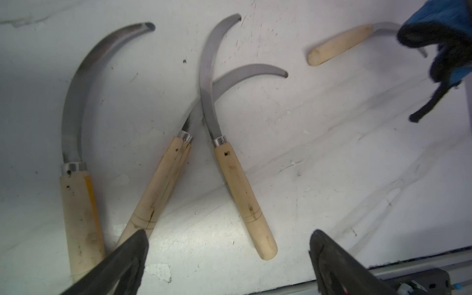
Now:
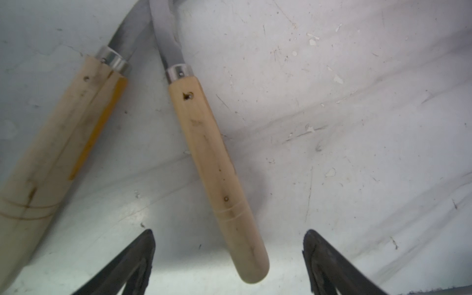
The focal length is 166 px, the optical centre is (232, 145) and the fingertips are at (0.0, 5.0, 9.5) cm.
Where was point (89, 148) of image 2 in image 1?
[174, 186]
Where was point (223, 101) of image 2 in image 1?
[241, 151]
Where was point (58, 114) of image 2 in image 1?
[163, 170]
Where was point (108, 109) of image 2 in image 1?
[183, 163]
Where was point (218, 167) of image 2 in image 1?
[245, 191]
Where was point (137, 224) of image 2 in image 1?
[196, 231]
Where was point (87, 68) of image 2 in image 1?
[176, 144]
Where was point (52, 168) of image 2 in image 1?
[160, 199]
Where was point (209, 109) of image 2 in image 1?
[237, 158]
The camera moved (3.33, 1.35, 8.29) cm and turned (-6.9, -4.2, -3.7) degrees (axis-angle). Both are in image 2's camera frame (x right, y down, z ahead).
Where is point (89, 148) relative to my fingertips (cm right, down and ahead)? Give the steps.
Same point in image 1: (174, 186)
Lens distortion: small
Corrected for the turn = (174, 186) rotated by (6.9, 4.2, 3.7) degrees = (187, 161)
Shift in x = 187 - 89 = 98 px
Pixels from centre = 187 - 232 = -45 px
Depth = (focal length × move right - pixels from centre × move ahead) / shift = (166 × 3.33 - (-45) × 8.29) / 98 = (552.78 - (-373.05)) / 98 = 925.83 / 98 = 9.4 cm
Right of the camera = (x - centre x) × depth / focal length = (89 - 232) × 9.4 / 166 = -8.1 cm
Down from the camera = (y - centre y) × depth / focal length = (148 - 145) × 9.4 / 166 = 0.2 cm
Offset = (right, down, depth) - fingertips = (-8.1, 0.2, 9.4) - (0.0, 5.0, 9.5) = (-8.1, -4.8, -0.1) cm
Would the fingertips close on that exact spot? no
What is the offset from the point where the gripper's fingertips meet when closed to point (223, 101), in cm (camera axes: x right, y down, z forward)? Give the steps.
Same point in image 1: (241, 151)
Lens distortion: small
Corrected for the turn = (241, 151) rotated by (6.9, 4.2, 3.7) degrees = (254, 132)
Shift in x = 254 - 223 = 31 px
Pixels from centre = 254 - 232 = 22 px
Depth = (focal length × move right - pixels from centre × move ahead) / shift = (166 × 3.33 - 22 × 8.29) / 31 = (552.78 - 182.38) / 31 = 370.4 / 31 = 11.9 cm
Right of the camera ≈ -0.6 cm
Down from the camera ≈ -3.0 cm
Offset = (right, down, depth) - fingertips = (-0.6, -3.0, 11.9) - (0.0, 5.0, 9.5) = (-0.6, -8.0, 2.4) cm
Would the fingertips close on that exact spot? no
